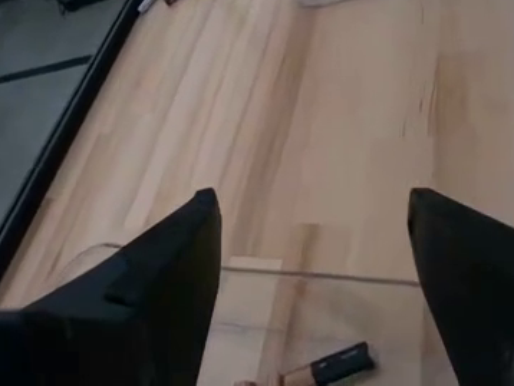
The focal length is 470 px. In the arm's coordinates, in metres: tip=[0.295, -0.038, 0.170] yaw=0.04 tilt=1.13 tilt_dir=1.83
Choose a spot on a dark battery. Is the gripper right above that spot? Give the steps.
Dark battery: pixel (338, 363)
Spot straight below the gripper: below the picture
Offset right in the picture ≈ -0.045 m
Offset up in the picture ≈ 0.014 m
Picture right, in the arm's axes = (cos(yaw), sin(yaw)) = (cos(0.04), sin(0.04)) = (0.999, 0.040)
Picture up, in the arm's axes = (-sin(yaw), cos(yaw)) = (-0.040, 0.999)
Move = offset right × picture right + offset up × picture up = -0.045 × (0.999, 0.040) + 0.014 × (-0.040, 0.999) = (-0.046, 0.012) m
Goal = tip + move = (0.295, -0.038) + (-0.046, 0.012) = (0.249, -0.026) m
Length of the move = √((-0.046)² + 0.012²) = 0.048 m
Lined up (within 0.02 m)? 0.048 ≥ 0.02, so no
